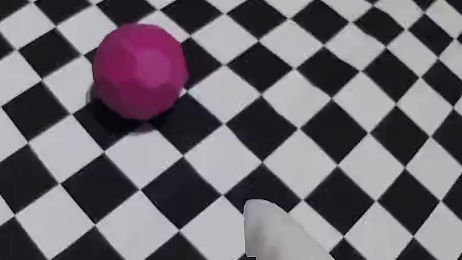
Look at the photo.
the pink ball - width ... 3cm
